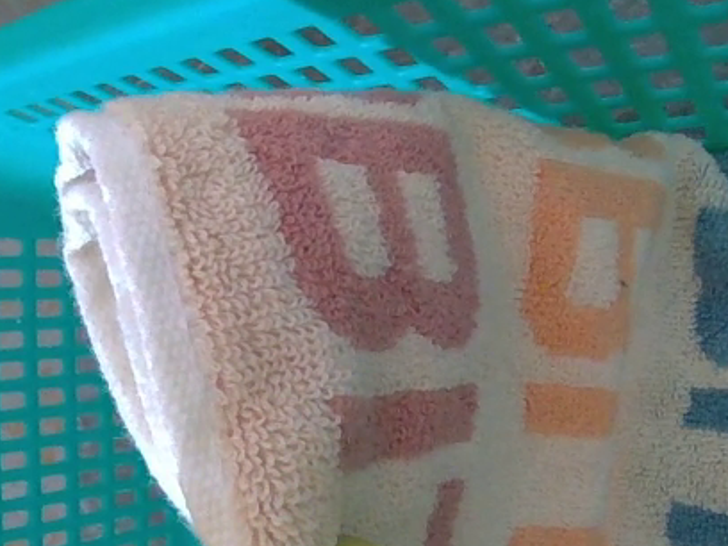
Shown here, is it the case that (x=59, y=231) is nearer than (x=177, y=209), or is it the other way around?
(x=177, y=209)

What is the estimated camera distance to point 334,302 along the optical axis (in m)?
0.086

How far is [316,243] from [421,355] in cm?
2.5

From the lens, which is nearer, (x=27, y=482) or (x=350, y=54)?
(x=350, y=54)

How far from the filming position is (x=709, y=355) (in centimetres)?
15.9

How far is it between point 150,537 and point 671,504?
0.635 feet

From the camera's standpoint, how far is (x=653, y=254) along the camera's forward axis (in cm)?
15.6

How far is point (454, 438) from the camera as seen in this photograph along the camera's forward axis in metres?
0.108

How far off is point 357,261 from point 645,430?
3.94 inches

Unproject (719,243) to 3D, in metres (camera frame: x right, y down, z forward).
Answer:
(0.076, -0.006, 0.159)

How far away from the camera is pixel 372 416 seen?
9.0 centimetres

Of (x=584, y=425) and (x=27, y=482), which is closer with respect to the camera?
(x=584, y=425)

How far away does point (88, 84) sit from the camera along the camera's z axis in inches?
6.65

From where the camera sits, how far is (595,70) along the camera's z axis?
0.454ft

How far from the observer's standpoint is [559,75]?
14.3 cm

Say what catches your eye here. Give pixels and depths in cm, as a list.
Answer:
- folded towel (438,341): 10.3 cm

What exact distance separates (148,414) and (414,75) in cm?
9.6

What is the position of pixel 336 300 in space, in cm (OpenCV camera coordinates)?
(-0.4, 0.3, 8.7)
